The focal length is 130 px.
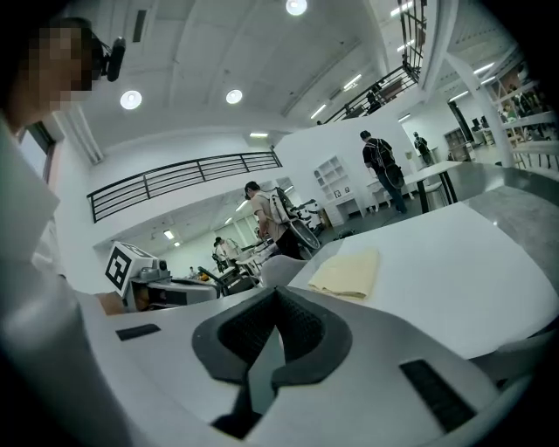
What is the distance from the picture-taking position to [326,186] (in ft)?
13.536

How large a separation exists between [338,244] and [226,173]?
13.265 feet

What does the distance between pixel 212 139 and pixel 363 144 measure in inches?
190.35

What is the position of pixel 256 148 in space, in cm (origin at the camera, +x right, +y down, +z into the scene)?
(-106.8, -375.5, 645.1)

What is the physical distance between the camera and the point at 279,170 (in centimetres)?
504.5

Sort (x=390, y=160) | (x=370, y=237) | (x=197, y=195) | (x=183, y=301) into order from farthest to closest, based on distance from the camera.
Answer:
(x=197, y=195), (x=390, y=160), (x=370, y=237), (x=183, y=301)

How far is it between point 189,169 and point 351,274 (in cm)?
428.2

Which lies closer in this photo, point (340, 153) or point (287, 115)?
point (340, 153)

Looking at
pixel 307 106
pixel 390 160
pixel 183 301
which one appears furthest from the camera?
pixel 307 106

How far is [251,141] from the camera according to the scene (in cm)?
640.1

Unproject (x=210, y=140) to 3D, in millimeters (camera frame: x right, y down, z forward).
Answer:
(-2324, -2793, 3931)

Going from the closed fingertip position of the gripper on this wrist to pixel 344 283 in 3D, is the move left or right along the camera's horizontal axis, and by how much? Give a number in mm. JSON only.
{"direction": "right", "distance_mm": 255}

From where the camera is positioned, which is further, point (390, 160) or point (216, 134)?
point (216, 134)

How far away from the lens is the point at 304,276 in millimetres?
668

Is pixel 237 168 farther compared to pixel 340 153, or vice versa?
pixel 237 168

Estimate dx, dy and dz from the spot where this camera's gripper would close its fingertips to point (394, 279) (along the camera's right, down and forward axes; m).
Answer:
(0.374, 0.134, 0.204)

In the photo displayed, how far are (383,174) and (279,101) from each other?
20.945ft

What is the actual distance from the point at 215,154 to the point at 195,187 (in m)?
1.533

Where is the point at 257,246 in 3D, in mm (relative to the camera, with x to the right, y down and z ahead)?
(-292, 401, 1951)

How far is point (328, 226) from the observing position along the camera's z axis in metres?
4.111

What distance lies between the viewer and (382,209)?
2934 millimetres

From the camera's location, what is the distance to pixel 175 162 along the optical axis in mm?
3076

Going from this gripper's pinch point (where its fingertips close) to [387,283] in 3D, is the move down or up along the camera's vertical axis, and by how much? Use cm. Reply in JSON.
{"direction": "down", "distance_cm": 14.5}

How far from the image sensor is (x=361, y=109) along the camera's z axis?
3704 millimetres

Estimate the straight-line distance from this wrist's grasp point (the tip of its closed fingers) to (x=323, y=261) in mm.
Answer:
690

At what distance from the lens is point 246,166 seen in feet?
14.462

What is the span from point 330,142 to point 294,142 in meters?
1.361
